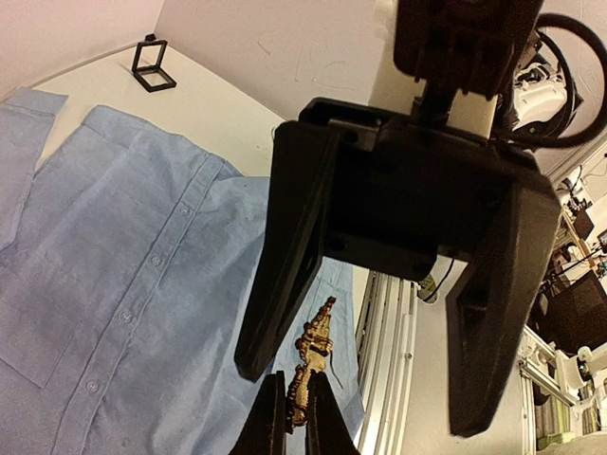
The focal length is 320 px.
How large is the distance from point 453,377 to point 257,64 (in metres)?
0.764

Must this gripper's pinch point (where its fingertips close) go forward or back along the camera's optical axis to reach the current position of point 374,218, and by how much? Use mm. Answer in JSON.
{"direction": "forward", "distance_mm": 37}

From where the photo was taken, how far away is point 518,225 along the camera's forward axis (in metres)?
0.081

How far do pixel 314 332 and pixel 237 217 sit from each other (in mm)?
386

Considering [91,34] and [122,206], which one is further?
[91,34]

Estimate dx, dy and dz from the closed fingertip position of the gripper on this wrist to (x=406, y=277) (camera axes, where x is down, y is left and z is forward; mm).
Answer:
(-28, -50, 44)

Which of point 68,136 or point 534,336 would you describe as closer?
point 68,136

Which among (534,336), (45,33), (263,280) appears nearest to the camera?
(263,280)

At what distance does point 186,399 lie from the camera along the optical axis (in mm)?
280

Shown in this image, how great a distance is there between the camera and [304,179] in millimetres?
97

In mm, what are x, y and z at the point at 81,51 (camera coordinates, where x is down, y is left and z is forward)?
(-355, 444, 506)

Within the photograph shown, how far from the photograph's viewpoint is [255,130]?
0.651 m

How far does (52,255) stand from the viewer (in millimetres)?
303

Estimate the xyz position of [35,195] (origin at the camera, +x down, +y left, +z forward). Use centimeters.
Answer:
(-3.4, 33.6, 32.5)

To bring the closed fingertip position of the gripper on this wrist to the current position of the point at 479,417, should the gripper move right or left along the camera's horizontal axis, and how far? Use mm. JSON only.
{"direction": "right", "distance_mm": 47}

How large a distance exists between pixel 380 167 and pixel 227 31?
0.735m

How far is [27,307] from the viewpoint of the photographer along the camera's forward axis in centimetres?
25.5

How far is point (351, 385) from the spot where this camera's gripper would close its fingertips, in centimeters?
36.6

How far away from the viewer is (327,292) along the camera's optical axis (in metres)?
0.484

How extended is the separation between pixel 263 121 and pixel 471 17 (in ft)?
2.153

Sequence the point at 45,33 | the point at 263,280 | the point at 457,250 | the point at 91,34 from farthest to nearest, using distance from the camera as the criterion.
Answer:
the point at 91,34 > the point at 45,33 > the point at 457,250 > the point at 263,280

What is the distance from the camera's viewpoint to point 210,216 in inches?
17.84

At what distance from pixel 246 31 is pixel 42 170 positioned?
1.772 ft

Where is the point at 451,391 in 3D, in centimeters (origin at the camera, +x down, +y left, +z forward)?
(5.5, -5.1, 8.6)

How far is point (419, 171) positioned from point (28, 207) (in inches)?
16.96

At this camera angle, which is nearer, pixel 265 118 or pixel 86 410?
pixel 86 410

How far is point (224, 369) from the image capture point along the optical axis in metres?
0.335
